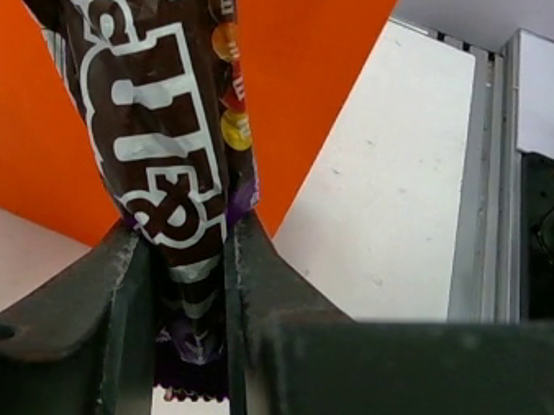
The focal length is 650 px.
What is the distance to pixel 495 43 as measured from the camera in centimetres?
73.1

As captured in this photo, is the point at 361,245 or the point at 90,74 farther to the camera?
the point at 361,245

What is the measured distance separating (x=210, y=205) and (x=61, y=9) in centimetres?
4.2

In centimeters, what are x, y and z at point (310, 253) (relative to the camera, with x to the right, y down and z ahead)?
(2.3, 3.2, 47.6)

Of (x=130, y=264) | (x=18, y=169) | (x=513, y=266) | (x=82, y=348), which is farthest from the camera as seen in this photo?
(x=513, y=266)

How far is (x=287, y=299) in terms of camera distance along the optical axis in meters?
0.09

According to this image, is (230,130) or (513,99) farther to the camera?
(513,99)

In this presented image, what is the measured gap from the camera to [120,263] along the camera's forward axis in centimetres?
10.3

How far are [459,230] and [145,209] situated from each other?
0.45 metres

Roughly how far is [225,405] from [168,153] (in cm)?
31.4

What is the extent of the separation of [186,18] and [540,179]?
0.54 m

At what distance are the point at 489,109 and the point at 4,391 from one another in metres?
0.65

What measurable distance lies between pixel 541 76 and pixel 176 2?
0.66 m

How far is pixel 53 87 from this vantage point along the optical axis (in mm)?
298

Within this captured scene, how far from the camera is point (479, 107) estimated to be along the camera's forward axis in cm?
63.5

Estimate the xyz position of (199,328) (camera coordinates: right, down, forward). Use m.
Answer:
(-0.015, 0.023, 0.125)

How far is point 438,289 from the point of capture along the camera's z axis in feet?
1.61

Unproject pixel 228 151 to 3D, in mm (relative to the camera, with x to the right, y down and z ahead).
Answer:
(-9, -10, 117)

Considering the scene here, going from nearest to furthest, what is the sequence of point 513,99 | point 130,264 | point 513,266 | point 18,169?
point 130,264 → point 18,169 → point 513,266 → point 513,99

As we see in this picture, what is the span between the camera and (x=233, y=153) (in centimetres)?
11.8

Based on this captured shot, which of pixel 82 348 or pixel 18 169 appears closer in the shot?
pixel 82 348

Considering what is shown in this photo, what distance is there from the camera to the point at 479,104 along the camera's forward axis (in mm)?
639

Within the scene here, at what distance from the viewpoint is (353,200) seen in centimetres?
51.6
